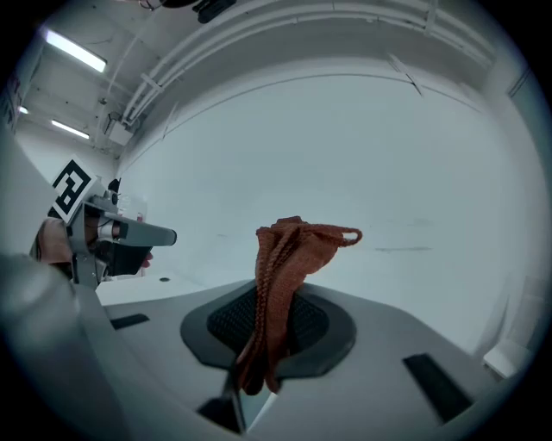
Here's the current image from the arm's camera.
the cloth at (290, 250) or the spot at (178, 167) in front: the cloth at (290, 250)
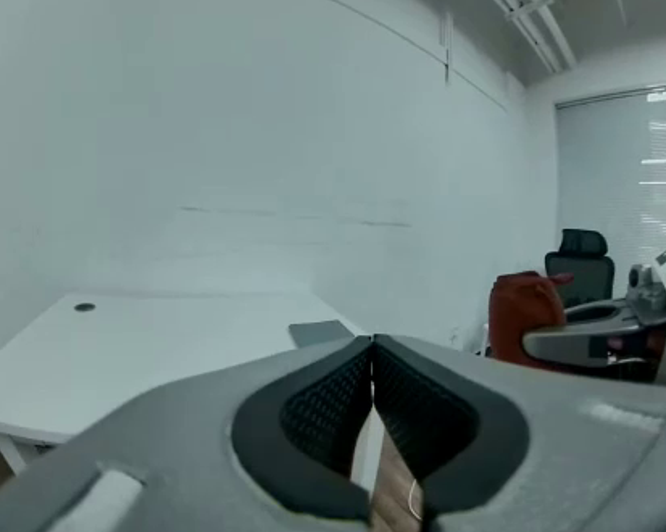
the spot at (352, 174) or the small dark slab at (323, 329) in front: the small dark slab at (323, 329)
